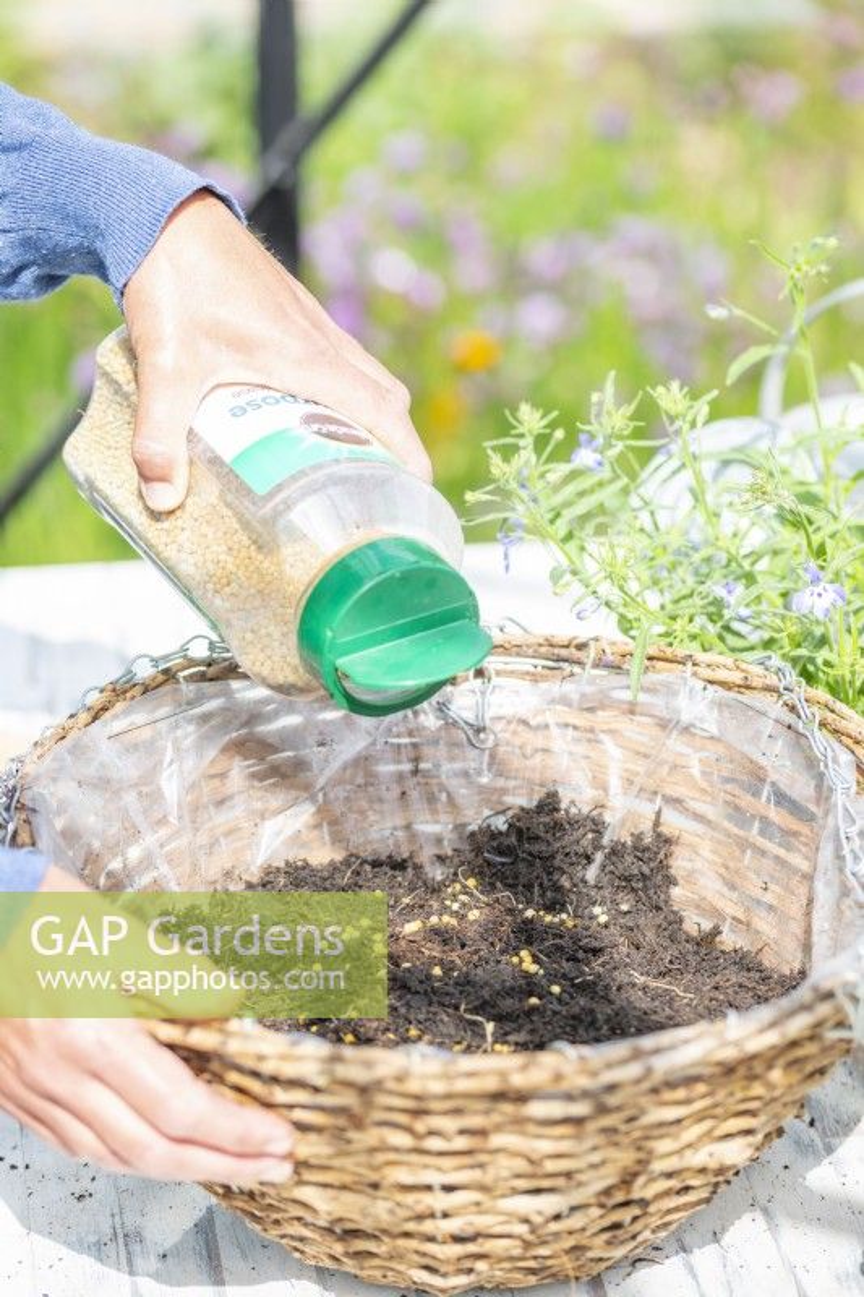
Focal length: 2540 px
is the plastic container at pixel x=294, y=542 over 130mm wide
Reply YES or NO.
NO
Estimate the distance from the camera to the green screw lid at pixel x=389, y=626.
1011mm
Planning a pinch grasp on the green screw lid at pixel x=389, y=626: how wide is it?
72mm
